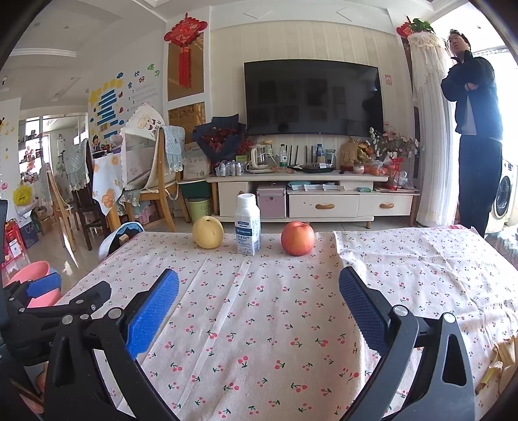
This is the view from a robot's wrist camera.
Which of the two, the white bottle at pixel (247, 217) or the dark television at pixel (322, 97), is physically smaller?
A) the dark television
B) the white bottle
B
In relation to the dark television at pixel (322, 97), is the bucket at pixel (198, 206) right or left in the image?
A) left
B) right
A
Relative to where the dark television at pixel (322, 97) is, is the white bottle at pixel (247, 217) farther from the lens or closer to it?
A) closer
B) farther
A
To get the bucket at pixel (198, 206) to the dark television at pixel (322, 97), which way does it have to go in the frame: down or up?
A) down
B) up
B
Seen from the camera, does the white bottle at pixel (247, 217) have to move closer or farther to get over to the bucket at pixel (198, 206)?
A) farther
B) closer
A
To get to the white bottle at pixel (247, 217), what vertical direction in the photo does the dark television at pixel (322, 97) need to move in?
A) down
B) up
A
